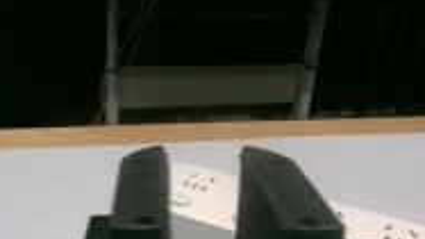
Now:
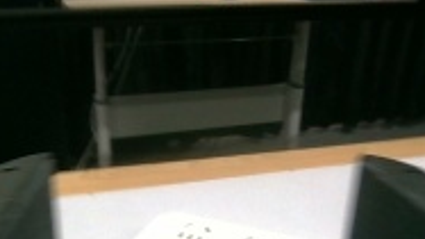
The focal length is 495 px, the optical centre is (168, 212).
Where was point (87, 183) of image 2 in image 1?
[94, 137]
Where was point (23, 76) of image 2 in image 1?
[35, 40]
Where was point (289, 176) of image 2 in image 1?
[297, 141]
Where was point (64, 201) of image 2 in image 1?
[70, 151]
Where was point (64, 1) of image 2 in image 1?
out of view
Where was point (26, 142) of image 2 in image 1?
[34, 108]
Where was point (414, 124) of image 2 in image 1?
out of view
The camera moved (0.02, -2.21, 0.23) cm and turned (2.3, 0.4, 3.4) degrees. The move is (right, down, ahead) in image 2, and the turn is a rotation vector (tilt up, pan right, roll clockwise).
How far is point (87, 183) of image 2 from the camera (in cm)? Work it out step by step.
Match in image 1: (94, 137)
Lens distortion: small
With the camera's turn undone = (94, 137) rotated by (-2.3, -0.4, -3.4) degrees = (87, 162)
Disparity in y = 162 − 183 = -21 px
Pixels from centre = 162 − 212 = -50 px
Depth = (focal length × move down − pixels from centre × move ahead) ÷ disparity = (495 × (-2.21) − (-50) × 0.23) ÷ (-21) = (-1093.95 − (-11.5)) ÷ (-21) = -1082.45 ÷ (-21) = 51.5 cm
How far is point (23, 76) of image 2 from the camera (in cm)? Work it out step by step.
Match in image 1: (35, 40)
Lens distortion: small
With the camera's turn undone = (35, 40) rotated by (-2.3, -0.4, -3.4) degrees = (24, 70)
Disparity in y = 70 − 76 = -6 px, too small to triangulate
Estimated depth ≈ 186.9 cm
